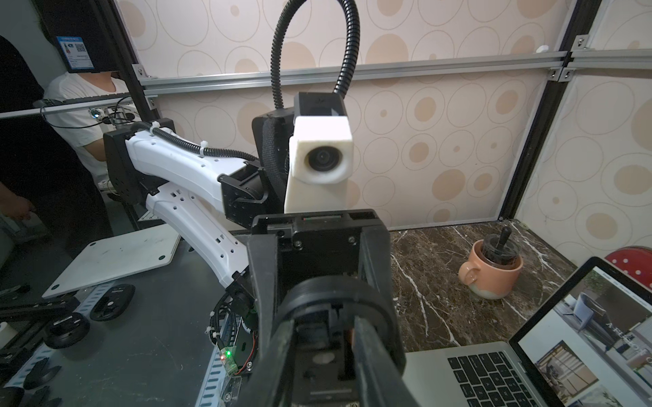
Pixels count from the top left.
> Can you see whether the spot at (210, 44) or the spot at (274, 362) is farther from the camera?
The spot at (210, 44).
> Can you see whether the spot at (521, 77) or the spot at (381, 354) is farther from the camera?
The spot at (521, 77).
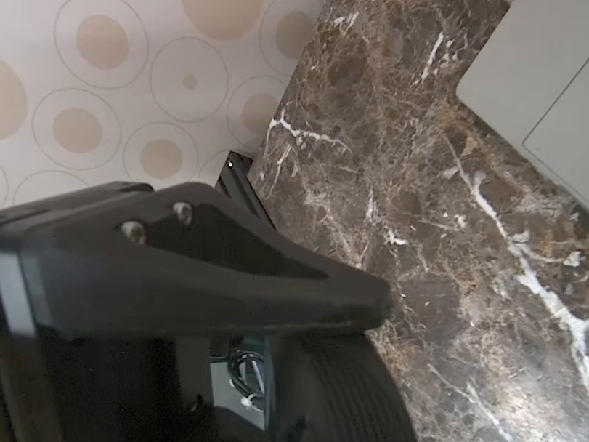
> Can you see whether the spot at (578, 369) or the spot at (440, 370) is farther from the camera?
The spot at (440, 370).
> Can you see whether the spot at (351, 111) or the spot at (63, 253) is farther from the camera?
The spot at (351, 111).
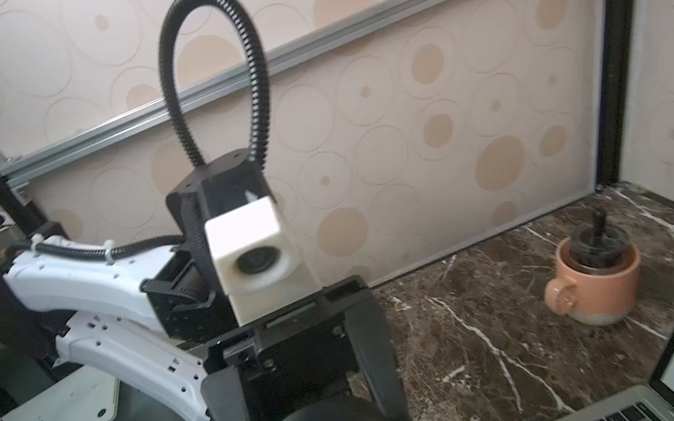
> Can you see whether the spot at (627, 297) or the spot at (88, 346) is farther from the camera?
The spot at (627, 297).
> Can you see whether the spot at (584, 310) or the spot at (73, 278) is farther from the camera?
The spot at (584, 310).
